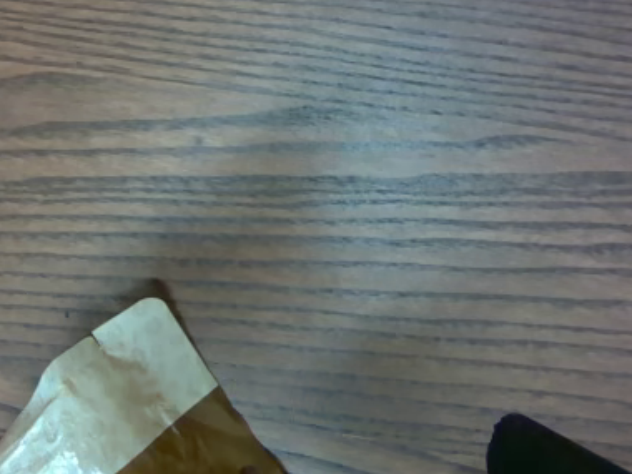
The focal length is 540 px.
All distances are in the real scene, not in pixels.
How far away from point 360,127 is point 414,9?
0.149 ft

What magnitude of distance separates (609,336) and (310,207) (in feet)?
0.380

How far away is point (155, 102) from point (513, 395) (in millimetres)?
170

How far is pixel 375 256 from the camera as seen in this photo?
0.666ft

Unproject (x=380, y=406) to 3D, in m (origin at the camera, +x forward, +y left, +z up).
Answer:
(0.206, -0.023, -0.063)

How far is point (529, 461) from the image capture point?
0.290 ft

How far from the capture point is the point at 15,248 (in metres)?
0.195

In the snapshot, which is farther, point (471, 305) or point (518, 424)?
point (471, 305)

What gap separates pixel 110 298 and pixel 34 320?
3.3 centimetres

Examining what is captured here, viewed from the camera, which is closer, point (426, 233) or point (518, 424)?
point (518, 424)

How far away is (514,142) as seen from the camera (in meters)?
0.204

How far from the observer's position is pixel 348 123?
200mm

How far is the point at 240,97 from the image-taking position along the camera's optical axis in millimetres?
197

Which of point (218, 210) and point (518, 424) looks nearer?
point (518, 424)

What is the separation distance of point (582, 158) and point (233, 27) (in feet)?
0.435

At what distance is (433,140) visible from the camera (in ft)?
0.663

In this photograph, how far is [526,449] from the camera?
0.089 m

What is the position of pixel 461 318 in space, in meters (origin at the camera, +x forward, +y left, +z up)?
(0.206, -0.052, -0.030)

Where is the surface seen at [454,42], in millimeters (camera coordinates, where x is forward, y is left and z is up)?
(201, -48, 69)

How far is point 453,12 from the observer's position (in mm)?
200
